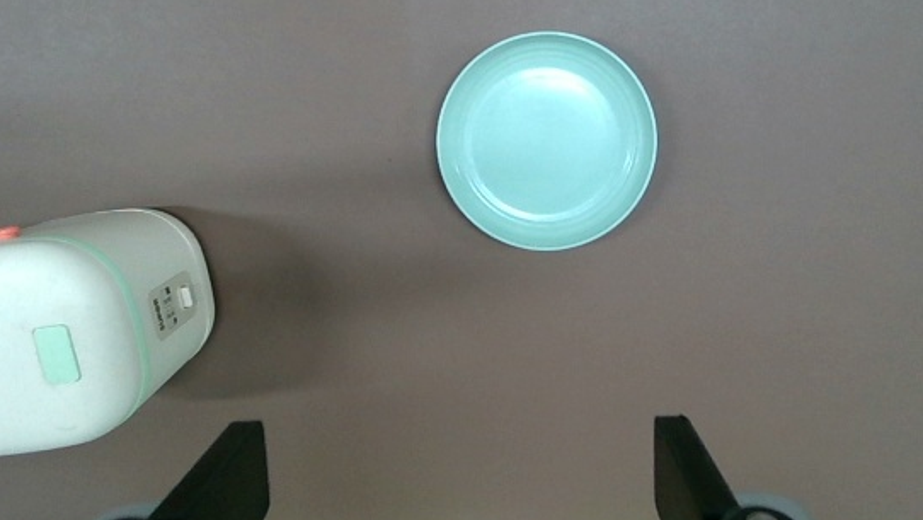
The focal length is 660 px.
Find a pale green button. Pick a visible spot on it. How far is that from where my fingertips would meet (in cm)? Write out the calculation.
Where the fingertips would meet: at (467, 411), depth ≈ 15.5 cm
Pale green button: at (60, 364), depth ≈ 47.2 cm
Ahead = object depth - fingertip depth = 47.2 - 15.5 = 31.7 cm
Right of the fingertips ≈ -31.6 cm
Down from the fingertips ≈ 7.6 cm
Distance = √(ahead² + right² + down²) = √(31.7² + (-31.6)² + 7.6²) = 45.4 cm
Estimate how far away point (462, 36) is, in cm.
60.3
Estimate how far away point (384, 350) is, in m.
0.656
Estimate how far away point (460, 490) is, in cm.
68.0
